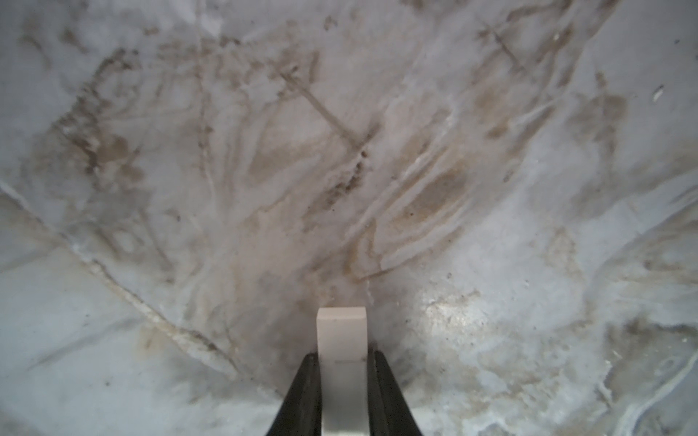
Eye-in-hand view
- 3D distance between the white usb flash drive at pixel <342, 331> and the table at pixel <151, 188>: 8.0 centimeters.
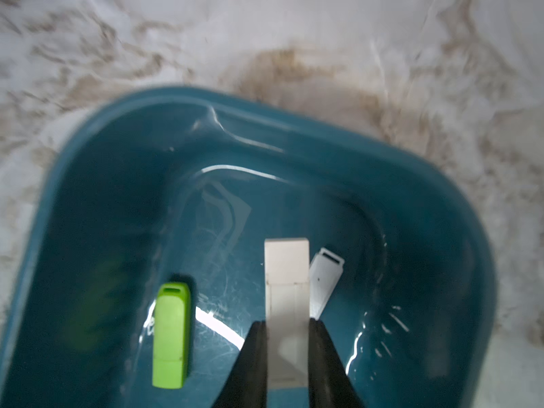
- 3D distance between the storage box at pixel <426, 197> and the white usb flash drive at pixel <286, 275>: 5.9 centimeters.
